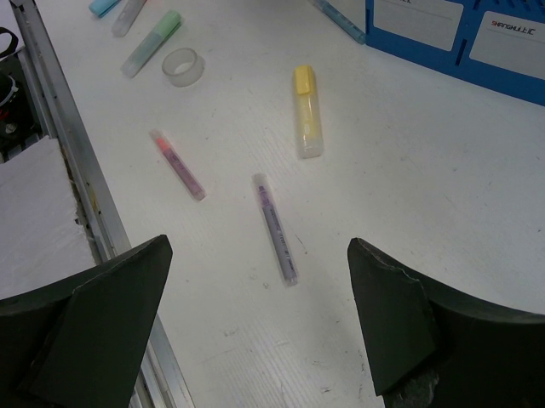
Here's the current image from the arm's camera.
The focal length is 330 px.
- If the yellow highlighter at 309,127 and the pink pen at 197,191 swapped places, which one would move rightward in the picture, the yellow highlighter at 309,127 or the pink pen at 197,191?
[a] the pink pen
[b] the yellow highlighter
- [a] the pink pen
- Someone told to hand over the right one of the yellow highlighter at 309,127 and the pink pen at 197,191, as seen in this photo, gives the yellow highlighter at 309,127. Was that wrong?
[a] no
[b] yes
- [a] no
